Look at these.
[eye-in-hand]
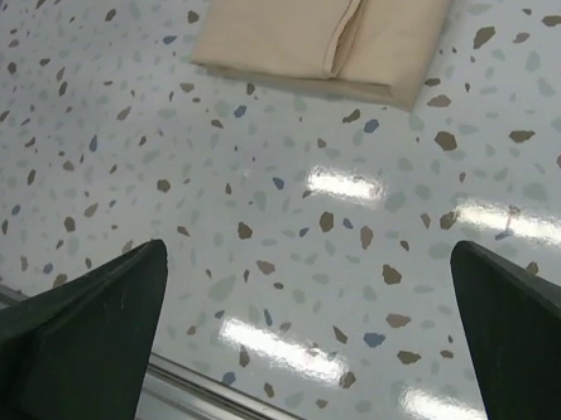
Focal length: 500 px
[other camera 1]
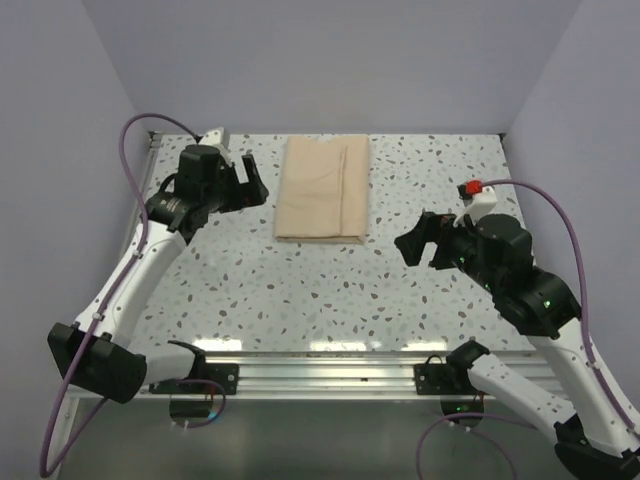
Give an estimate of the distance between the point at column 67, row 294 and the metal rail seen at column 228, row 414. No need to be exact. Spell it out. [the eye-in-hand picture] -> four hundred four millimetres
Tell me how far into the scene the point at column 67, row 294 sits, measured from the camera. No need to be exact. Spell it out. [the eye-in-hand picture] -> one hundred three millimetres
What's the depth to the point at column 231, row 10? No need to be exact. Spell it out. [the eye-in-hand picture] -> five hundred nineteen millimetres
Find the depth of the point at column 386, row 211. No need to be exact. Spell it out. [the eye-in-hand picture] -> four hundred forty millimetres
